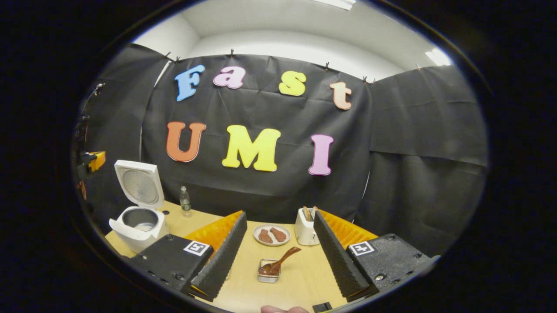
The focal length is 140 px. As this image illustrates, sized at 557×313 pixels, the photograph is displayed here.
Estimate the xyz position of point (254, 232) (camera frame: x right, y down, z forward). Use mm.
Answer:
(-140, 455, 666)

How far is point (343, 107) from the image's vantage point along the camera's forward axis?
1.01m

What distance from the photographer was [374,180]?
914mm

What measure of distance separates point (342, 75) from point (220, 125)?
119.8 cm

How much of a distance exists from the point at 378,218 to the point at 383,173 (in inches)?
15.59

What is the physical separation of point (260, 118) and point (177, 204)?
0.96 metres

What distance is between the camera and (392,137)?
2.621 feet

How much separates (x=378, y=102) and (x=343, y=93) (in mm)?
362

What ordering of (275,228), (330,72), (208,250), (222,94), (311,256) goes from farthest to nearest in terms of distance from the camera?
1. (330,72)
2. (222,94)
3. (275,228)
4. (311,256)
5. (208,250)

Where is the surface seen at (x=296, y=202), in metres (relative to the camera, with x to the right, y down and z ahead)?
(0.116, 0.351, 0.953)

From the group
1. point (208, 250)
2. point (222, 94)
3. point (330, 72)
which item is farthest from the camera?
point (330, 72)

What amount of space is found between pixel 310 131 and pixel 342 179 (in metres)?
0.49

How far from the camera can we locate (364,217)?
0.90 meters

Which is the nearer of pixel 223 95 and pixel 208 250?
pixel 208 250

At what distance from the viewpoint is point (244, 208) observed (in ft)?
2.95

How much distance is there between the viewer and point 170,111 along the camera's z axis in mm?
731

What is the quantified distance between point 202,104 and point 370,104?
142.0 cm

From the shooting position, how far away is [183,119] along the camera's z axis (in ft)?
2.58

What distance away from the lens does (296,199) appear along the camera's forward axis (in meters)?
0.95

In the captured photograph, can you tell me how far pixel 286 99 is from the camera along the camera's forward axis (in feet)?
3.06

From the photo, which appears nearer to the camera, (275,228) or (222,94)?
(275,228)

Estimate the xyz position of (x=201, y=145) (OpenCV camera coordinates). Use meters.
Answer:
(-0.536, -0.105, 0.839)
